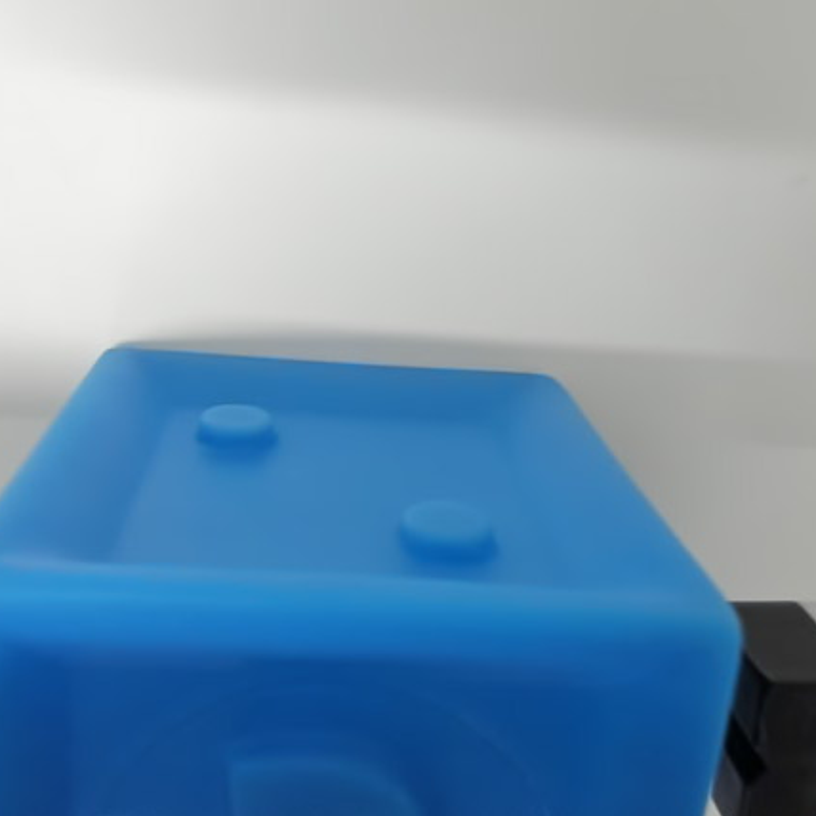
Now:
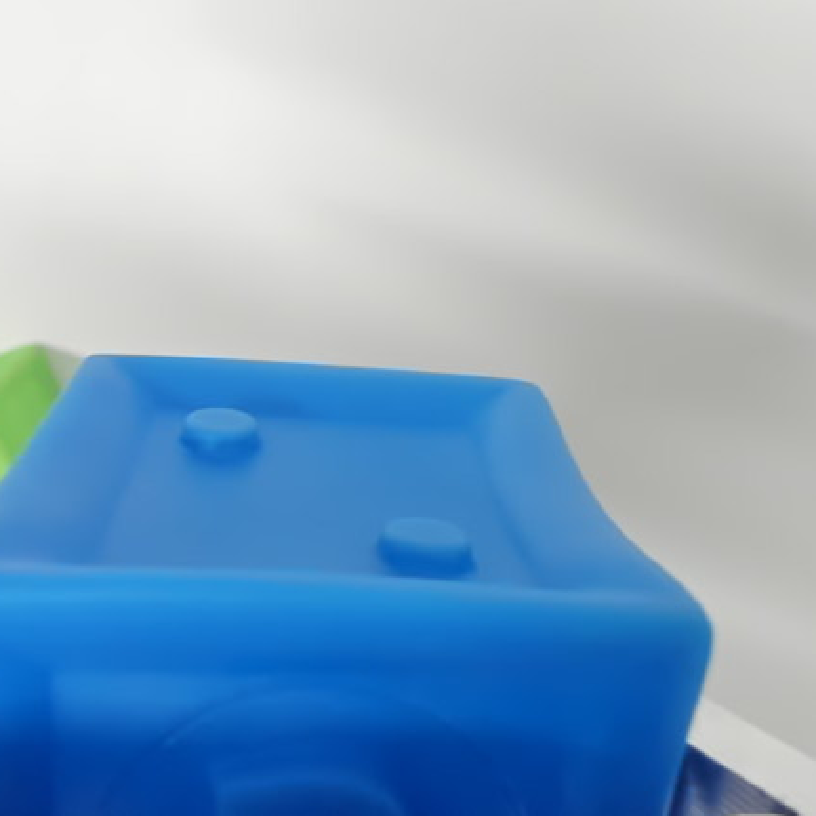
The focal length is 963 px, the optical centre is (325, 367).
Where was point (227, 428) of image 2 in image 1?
moved
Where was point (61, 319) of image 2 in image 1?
out of view
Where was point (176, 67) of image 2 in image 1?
out of view
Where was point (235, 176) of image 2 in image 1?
out of view
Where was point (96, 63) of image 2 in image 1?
out of view
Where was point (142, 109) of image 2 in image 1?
out of view
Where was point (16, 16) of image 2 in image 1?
out of view
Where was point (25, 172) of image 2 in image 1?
out of view
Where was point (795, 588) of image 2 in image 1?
out of view
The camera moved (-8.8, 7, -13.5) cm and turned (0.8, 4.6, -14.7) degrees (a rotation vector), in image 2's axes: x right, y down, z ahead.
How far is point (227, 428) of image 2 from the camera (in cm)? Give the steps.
Match in image 1: it moved, so can't triangulate
Depth by eye ≈ 9.1 cm
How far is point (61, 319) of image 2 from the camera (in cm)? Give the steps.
Match in image 1: out of view, so can't triangulate
Depth by eye ≈ 26.2 cm
